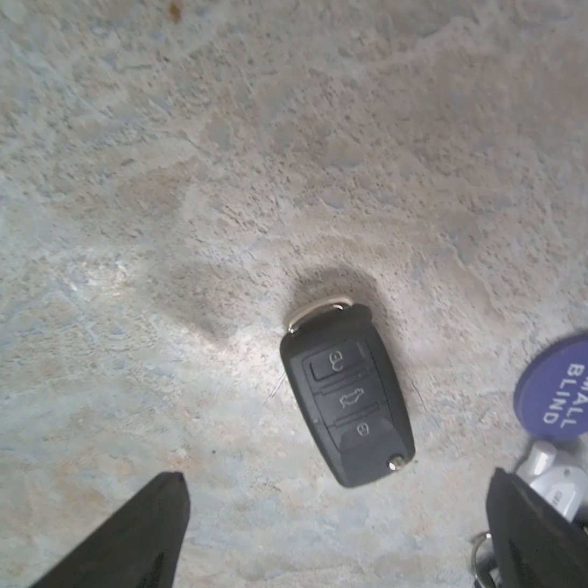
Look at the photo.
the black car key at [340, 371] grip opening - 3.1 cm
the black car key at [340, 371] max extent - 6.5 cm
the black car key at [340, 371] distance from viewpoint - 11.1 cm
